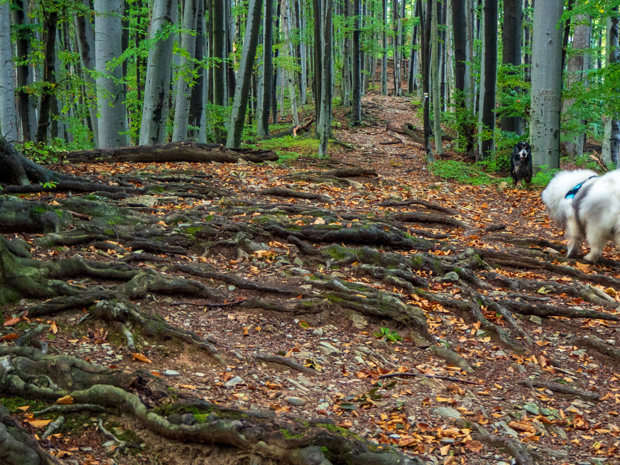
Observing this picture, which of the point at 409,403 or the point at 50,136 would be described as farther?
the point at 50,136

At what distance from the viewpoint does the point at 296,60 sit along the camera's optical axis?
2622 cm

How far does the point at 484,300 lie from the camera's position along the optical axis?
6.28m

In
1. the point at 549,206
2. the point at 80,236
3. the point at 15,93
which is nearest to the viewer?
the point at 80,236

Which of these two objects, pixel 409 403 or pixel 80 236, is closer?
pixel 409 403

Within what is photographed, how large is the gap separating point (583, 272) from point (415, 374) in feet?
11.6

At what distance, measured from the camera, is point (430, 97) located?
19967 millimetres

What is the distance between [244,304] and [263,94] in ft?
55.1

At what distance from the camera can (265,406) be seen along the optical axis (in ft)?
13.3

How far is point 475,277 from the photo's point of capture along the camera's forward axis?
6799 millimetres

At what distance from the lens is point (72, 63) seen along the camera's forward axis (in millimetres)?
19117

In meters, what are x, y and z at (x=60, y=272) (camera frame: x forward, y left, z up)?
(5.39, 2.13, -0.35)

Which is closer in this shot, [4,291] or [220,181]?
[4,291]

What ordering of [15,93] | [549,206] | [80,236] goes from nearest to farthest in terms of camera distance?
[80,236] → [549,206] → [15,93]

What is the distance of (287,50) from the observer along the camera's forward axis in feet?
81.9

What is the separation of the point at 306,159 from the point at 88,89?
7.98 meters

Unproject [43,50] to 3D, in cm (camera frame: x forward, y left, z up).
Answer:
(1280, 537, 370)

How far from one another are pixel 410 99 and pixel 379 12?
22.7 ft

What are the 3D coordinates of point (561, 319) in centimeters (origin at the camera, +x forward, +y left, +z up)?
(613, -270, -93)

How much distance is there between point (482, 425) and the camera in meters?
4.25

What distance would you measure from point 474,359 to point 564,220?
11.0 feet

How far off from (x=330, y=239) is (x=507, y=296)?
2245 millimetres

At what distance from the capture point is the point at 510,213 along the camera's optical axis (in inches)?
415
